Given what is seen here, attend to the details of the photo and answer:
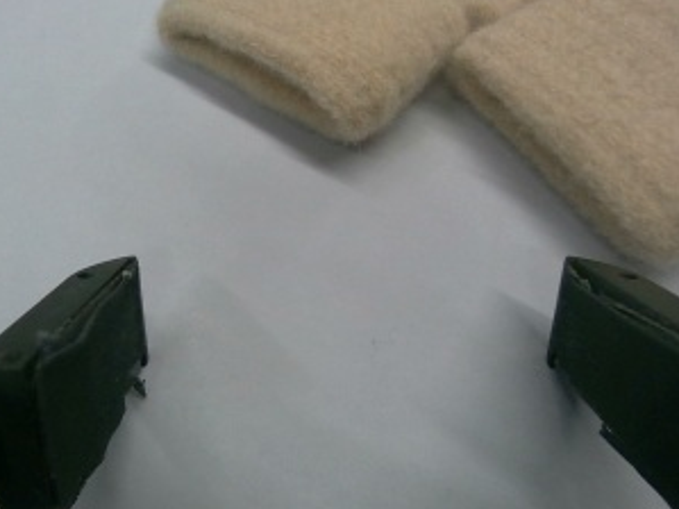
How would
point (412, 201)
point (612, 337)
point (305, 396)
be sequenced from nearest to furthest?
point (612, 337) < point (305, 396) < point (412, 201)

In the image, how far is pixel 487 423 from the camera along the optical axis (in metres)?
0.099

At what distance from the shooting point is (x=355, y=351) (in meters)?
0.103

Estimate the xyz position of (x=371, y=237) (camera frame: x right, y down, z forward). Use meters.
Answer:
(0.007, -0.004, 0.116)

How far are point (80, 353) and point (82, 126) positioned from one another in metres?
0.086

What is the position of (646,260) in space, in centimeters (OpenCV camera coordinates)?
(6.4, 0.1, 10.8)

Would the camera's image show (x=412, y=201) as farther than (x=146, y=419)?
Yes

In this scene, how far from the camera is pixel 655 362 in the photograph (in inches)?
2.71

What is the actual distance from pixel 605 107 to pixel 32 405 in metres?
0.122

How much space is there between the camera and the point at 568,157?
0.364 ft

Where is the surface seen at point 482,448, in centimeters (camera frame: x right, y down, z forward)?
(2.7, 3.7, 9.6)

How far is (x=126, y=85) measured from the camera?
134mm

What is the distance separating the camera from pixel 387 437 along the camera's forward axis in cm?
9.6

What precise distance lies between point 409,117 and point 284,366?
0.075m

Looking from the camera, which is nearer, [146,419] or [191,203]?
[146,419]

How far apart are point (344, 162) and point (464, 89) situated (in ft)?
0.116

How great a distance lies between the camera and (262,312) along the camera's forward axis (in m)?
0.106

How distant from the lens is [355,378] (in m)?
0.101

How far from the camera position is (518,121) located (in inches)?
4.70

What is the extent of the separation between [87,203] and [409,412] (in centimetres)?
8.8

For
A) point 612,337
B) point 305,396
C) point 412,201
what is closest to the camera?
point 612,337

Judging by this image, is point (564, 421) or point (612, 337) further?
point (564, 421)

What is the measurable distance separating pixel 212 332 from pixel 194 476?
28mm
